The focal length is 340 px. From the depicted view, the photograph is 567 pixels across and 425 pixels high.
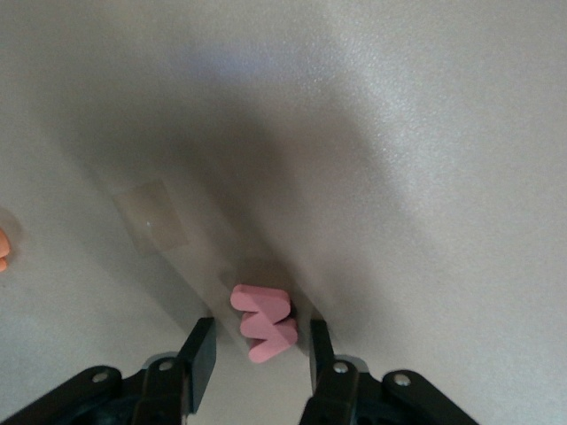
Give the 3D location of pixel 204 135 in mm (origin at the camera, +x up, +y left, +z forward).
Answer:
(31, 32, 135)

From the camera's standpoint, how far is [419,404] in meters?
0.10

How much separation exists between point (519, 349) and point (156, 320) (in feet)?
0.55

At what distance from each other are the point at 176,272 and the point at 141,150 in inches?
2.13

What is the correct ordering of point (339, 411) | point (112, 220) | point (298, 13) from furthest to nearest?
point (112, 220)
point (298, 13)
point (339, 411)

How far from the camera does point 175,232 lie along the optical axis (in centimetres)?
14.6

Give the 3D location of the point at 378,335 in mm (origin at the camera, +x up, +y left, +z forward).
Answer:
(-55, -43, 156)

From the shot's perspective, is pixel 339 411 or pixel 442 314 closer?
pixel 339 411

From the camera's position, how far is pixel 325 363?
0.12 metres

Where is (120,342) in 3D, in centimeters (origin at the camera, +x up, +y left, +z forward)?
(-6.1, 7.9, 16.2)

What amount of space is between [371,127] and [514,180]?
0.06 m

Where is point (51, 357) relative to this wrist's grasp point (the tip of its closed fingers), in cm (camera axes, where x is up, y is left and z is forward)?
(-1.1, 10.4, 0.2)

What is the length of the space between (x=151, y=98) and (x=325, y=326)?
0.12 meters

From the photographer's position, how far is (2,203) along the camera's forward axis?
0.14 metres

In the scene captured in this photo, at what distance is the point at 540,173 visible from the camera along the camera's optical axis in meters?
0.13

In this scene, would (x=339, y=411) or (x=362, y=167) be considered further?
(x=362, y=167)

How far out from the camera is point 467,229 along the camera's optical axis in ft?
0.46

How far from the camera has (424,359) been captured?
159mm

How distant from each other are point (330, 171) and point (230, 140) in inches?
1.62

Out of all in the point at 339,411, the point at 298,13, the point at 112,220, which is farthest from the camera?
the point at 112,220

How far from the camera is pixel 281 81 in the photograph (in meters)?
0.13

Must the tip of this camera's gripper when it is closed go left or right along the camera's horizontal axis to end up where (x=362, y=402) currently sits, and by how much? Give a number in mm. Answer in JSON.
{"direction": "right", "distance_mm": 35}

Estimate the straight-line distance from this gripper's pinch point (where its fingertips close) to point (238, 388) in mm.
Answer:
29

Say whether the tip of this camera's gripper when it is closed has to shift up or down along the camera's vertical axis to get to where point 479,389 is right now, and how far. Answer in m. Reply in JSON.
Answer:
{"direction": "down", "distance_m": 0.024}

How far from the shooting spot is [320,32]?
0.404 ft

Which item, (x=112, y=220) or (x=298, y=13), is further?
(x=112, y=220)

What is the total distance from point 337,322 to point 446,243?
59 millimetres
